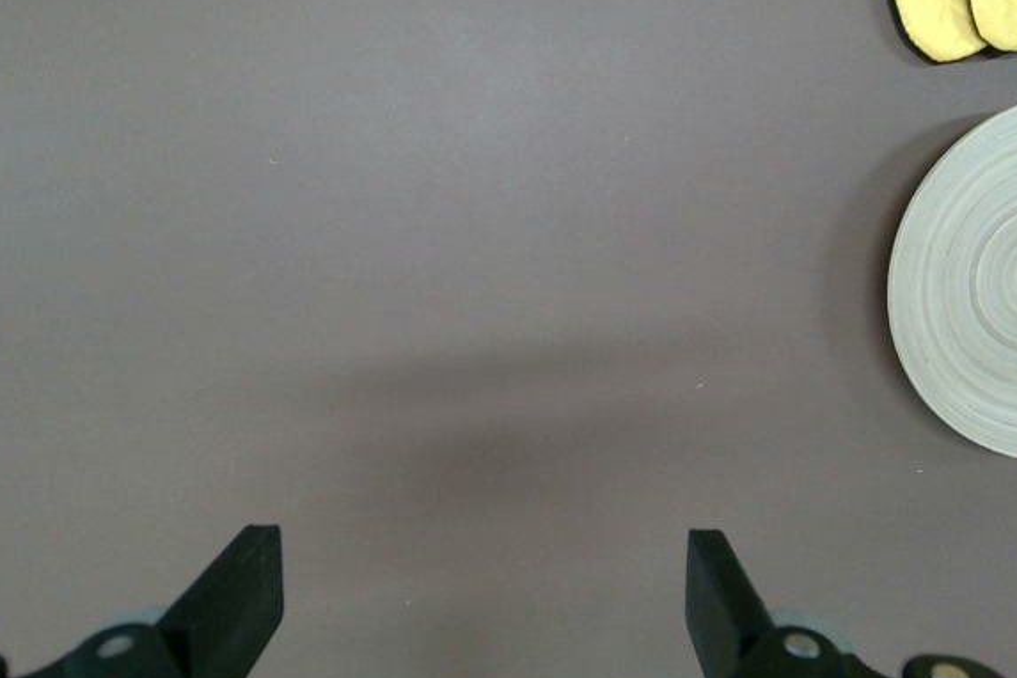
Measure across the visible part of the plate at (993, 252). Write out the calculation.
Physical size ≈ 26.5 cm
Edge pixels: (990, 119), (990, 448)
Size in the image = 448 − 119 = 329 px
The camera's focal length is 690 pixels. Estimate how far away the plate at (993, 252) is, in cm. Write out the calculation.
Depth = focal length × physical size / size in the image = 690 × 26.5 / 329 = 55.6 cm
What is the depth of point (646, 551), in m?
0.590
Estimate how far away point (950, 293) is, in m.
0.547
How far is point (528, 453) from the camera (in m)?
0.575
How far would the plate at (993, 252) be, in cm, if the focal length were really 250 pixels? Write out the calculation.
Depth = focal length × physical size / size in the image = 250 × 26.5 / 329 = 20.1 cm
